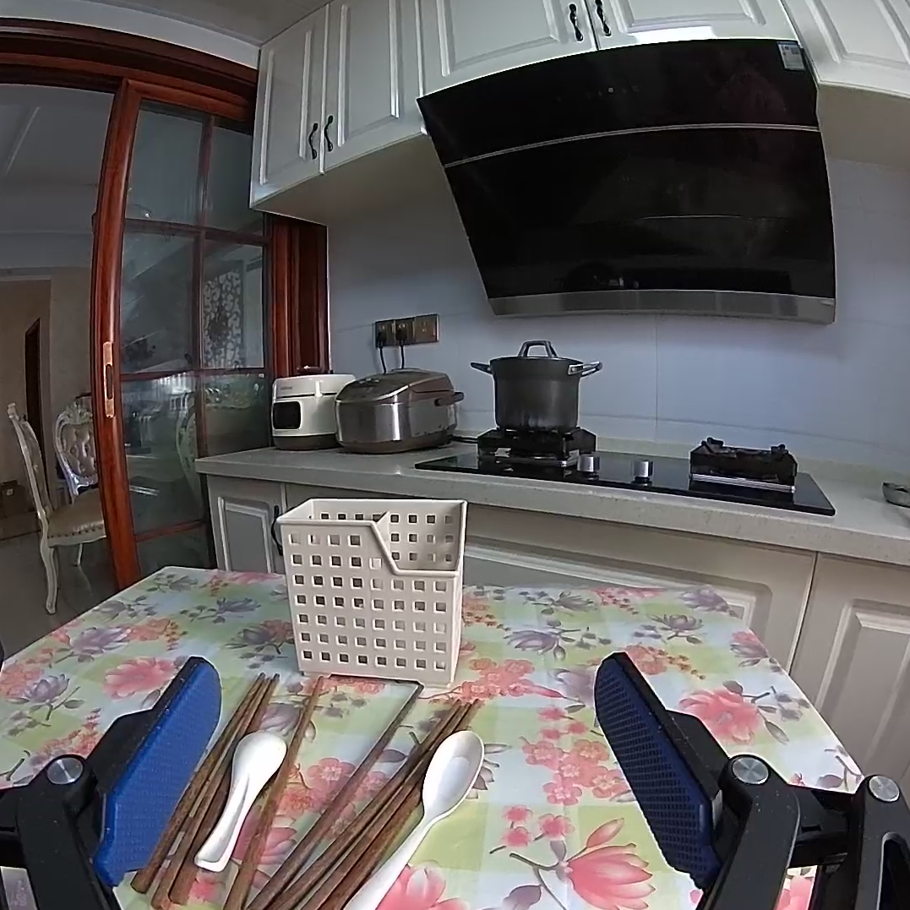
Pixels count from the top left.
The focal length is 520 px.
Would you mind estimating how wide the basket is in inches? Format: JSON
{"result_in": 5.7}

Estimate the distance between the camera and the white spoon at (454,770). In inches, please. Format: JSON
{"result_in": 12.4}

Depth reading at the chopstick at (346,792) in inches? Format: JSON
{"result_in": 12.0}

